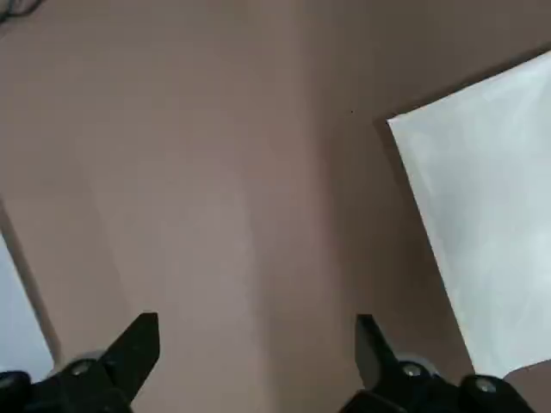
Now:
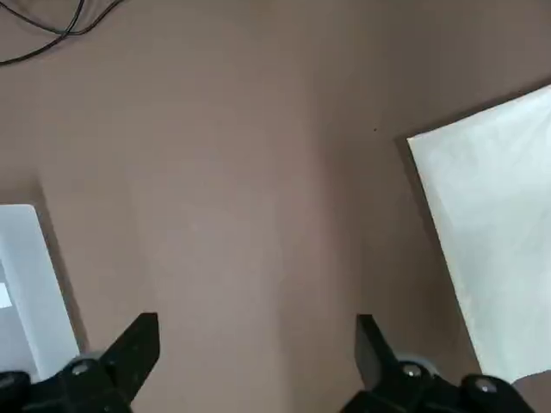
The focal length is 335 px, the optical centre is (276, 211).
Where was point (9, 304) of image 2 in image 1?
out of view
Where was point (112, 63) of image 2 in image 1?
[60, 50]
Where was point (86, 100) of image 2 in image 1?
[36, 92]
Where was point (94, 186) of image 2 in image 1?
[53, 185]
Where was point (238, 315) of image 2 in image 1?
[214, 315]
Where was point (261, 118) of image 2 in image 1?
[226, 104]
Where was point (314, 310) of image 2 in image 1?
[295, 307]
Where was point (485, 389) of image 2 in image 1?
on the gripper
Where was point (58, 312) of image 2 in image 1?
[25, 320]
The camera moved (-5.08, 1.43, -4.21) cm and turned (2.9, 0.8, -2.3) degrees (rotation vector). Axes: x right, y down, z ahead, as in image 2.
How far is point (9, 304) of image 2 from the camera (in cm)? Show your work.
Same point in image 1: out of view, so can't triangulate
Estimated depth: about 58.8 cm
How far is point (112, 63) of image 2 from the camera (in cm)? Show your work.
Same point in image 1: (60, 50)
Lens distortion: small
Without the rotation = (60, 50) rotated by (-2.9, -0.8, 2.3) degrees = (65, 61)
Parallax in x = 65 - 112 = -47 px
Pixels from centre = 65 - 276 = -211 px
Depth = (focal length * move right - pixels from centre * move ahead) / parallax = (335 * (-5.08) - (-211) * (-4.21)) / (-47) = (-1701.8 - 888.31) / (-47) = -2590.11 / (-47) = 55.1 cm
